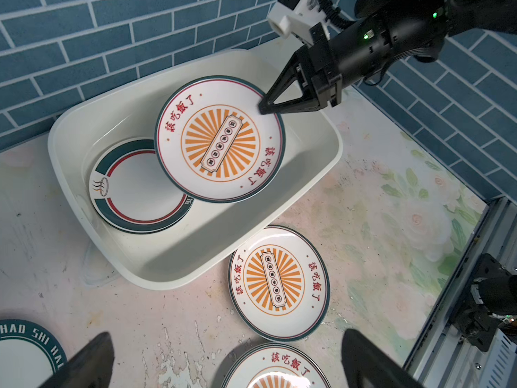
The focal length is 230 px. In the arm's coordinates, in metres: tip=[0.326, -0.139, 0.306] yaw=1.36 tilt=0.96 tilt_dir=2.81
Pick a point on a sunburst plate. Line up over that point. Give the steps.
Sunburst plate: pixel (218, 141)
Spot straight below the gripper: (189, 338)
Offset right in the image ≈ 0.019 m
Offset up in the image ≈ 0.229 m
Image right, in the arm's axes = (cos(yaw), sin(yaw)) = (cos(1.36), sin(1.36)) = (0.209, 0.978)
Image up, in the arm's axes = (-sin(yaw), cos(yaw)) = (-0.978, 0.209)
Move = offset right · image right + offset up · image up = 0.019 · (0.209, 0.978) + 0.229 · (-0.978, 0.209) = (-0.220, 0.066) m
Goal = tip + move = (0.326, -0.139) + (-0.220, 0.066) = (0.106, -0.073) m
Distance to move = √((-0.220)² + 0.066²) = 0.230 m
Lined up to begin with (within 0.02 m)? 0.230 ≥ 0.02, so no
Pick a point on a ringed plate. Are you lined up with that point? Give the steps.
Ringed plate: pixel (136, 191)
Spot straight below the gripper: (189, 338)
Offset right in the image ≈ -0.108 m
Offset up in the image ≈ 0.214 m
Image right, in the arm's axes = (cos(yaw), sin(yaw)) = (cos(1.36), sin(1.36)) = (0.209, 0.978)
Image up, in the arm's axes = (-sin(yaw), cos(yaw)) = (-0.978, 0.209)
Move = offset right · image right + offset up · image up = -0.108 · (0.209, 0.978) + 0.214 · (-0.978, 0.209) = (-0.232, -0.061) m
Goal = tip + move = (0.326, -0.139) + (-0.232, -0.061) = (0.094, -0.200) m
Distance to move = √((-0.232)² + (-0.061)²) = 0.240 m
Lined up (within 0.02 m)? 0.240 ≥ 0.02, so no
